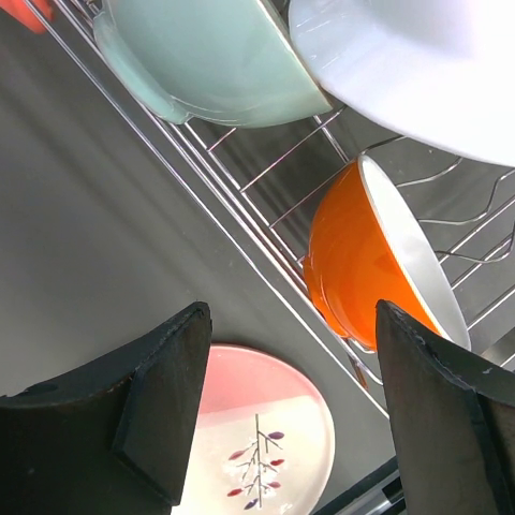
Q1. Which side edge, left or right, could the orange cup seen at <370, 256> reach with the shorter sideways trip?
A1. right

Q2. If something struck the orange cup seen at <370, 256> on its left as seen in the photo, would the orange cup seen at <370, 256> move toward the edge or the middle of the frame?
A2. the edge

